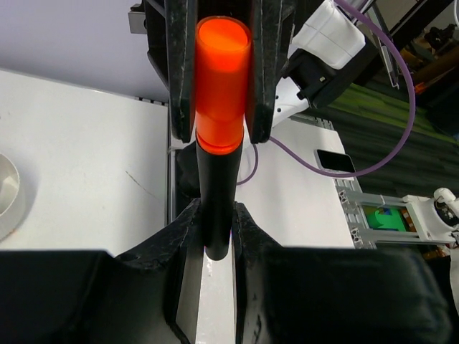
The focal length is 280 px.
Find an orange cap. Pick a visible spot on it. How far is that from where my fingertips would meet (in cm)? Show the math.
Where the fingertips would meet: at (218, 206), depth ≈ 14.9 cm
Orange cap: at (224, 39), depth ≈ 7.3 cm
Ahead = object depth - fingertip depth = 7.3 - 14.9 = -7.6 cm
Right of the fingertips ≈ 0.5 cm
Down from the fingertips ≈ -5.2 cm
Straight-line distance = √(ahead² + right² + down²) = √((-7.6)² + 0.5² + (-5.2)²) = 9.2 cm
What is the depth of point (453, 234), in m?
0.884
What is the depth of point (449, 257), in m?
0.865
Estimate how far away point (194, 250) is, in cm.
8.2
